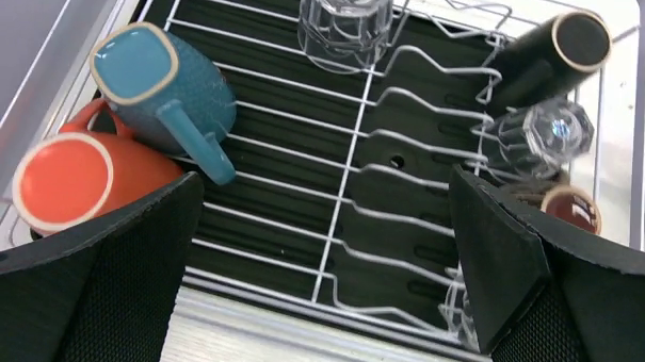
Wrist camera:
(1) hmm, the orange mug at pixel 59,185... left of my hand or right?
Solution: Left
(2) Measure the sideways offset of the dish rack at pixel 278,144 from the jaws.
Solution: 0.050 m left
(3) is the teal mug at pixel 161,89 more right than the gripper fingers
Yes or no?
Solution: No
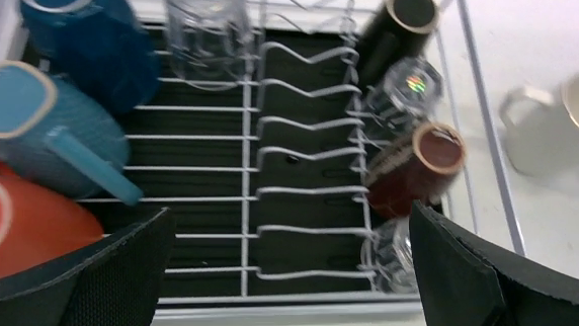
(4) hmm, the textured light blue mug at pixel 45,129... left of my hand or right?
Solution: Left
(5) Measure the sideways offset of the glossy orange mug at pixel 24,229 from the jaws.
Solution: 0.161 m left
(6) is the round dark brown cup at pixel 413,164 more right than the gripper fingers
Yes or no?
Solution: Yes
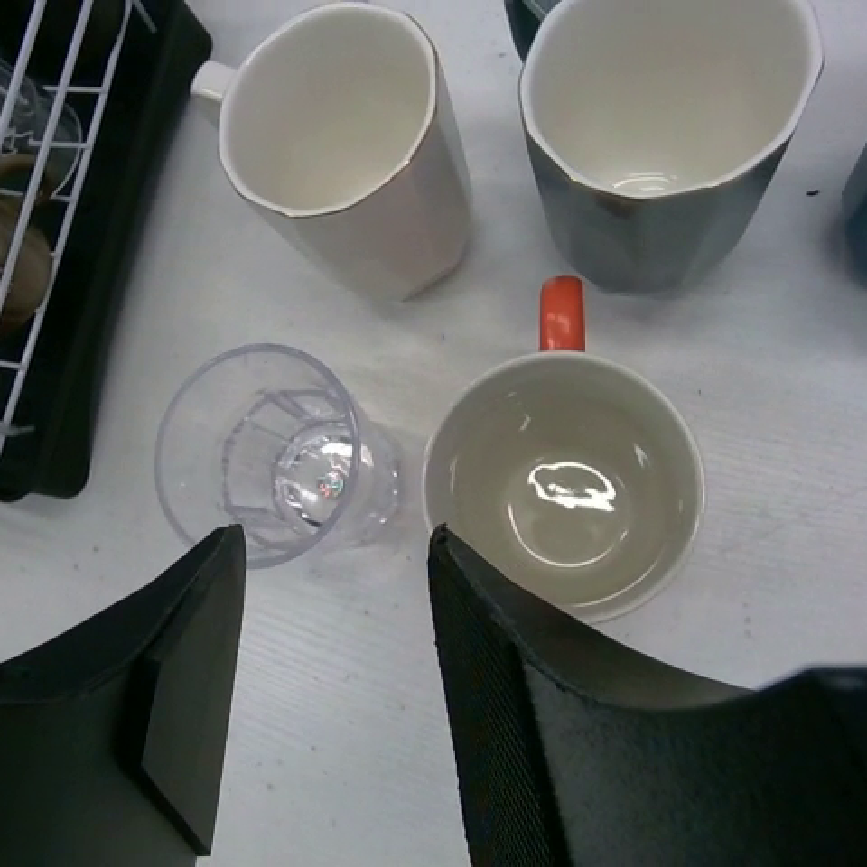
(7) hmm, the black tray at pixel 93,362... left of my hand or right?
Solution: Left
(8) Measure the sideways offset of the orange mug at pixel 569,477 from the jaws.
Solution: 0.098 m right
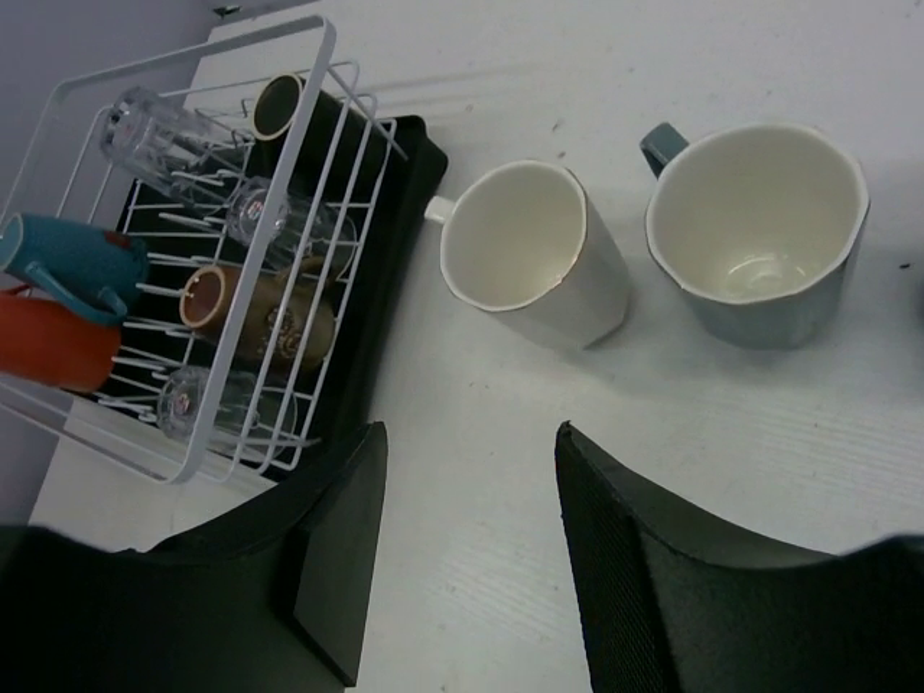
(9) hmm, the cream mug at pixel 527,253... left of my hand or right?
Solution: Right
